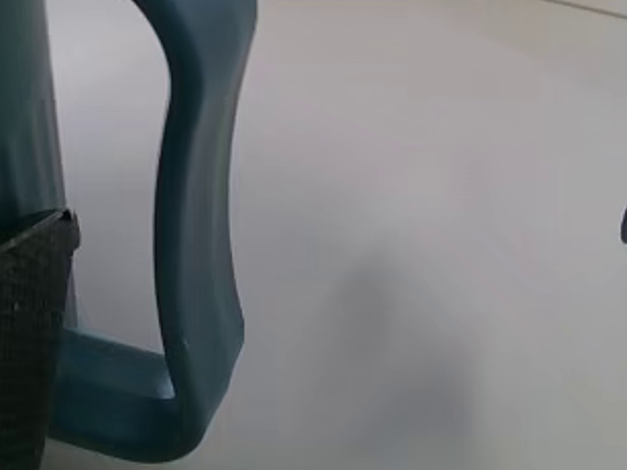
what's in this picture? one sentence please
a close-up of a teal-blue looped handle on the left, with a dark textured gripper finger beside it and a plain whitish surface behind.
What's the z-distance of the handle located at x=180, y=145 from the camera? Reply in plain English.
In camera coordinates, the handle located at x=180, y=145 has a depth of 7.7 cm.
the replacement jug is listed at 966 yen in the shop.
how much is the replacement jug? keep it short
966 yen
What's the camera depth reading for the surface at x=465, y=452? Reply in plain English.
The distance from the camera to the surface at x=465, y=452 is 12.3 cm.
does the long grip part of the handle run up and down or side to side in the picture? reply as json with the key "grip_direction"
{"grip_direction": "up and down"}
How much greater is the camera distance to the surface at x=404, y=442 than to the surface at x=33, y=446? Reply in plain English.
The distance from the camera to the surface at x=404, y=442 exceeds that to the surface at x=33, y=446 by 4.5 cm.
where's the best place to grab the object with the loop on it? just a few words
by the long part of the loop
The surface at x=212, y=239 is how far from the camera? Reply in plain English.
From where the picture was taken, the surface at x=212, y=239 is about 8.9 cm away.
